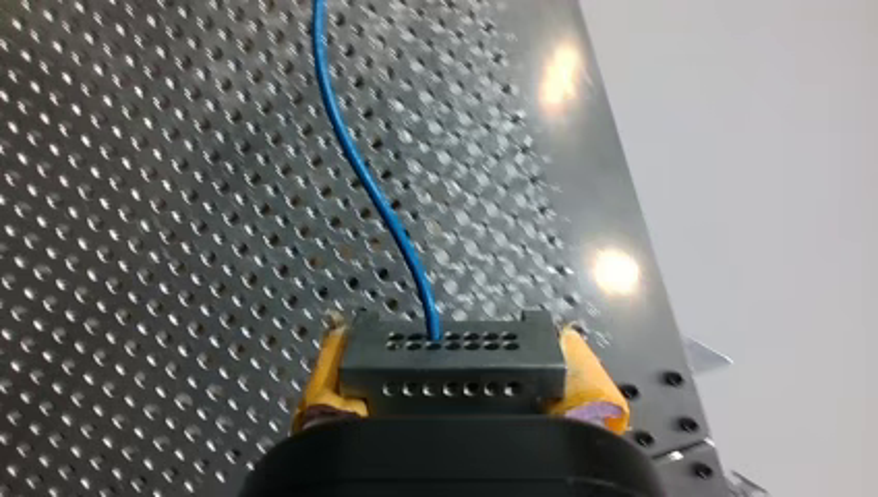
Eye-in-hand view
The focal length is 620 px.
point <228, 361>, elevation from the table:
0.0 inches
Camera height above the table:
15.7 inches
